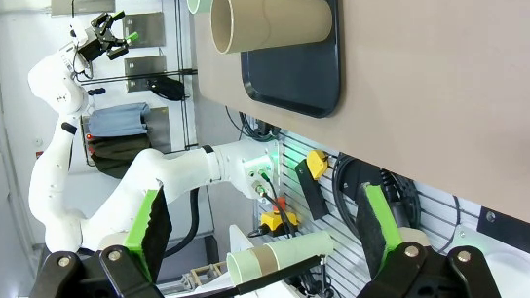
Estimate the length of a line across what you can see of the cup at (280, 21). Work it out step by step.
Real size ≈ 17.2 cm
Edges: (211, 21), (332, 21)
Apparent size = 332 - 211 = 121 px
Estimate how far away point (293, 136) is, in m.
0.919
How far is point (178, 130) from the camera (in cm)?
441.1
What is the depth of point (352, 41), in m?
0.462
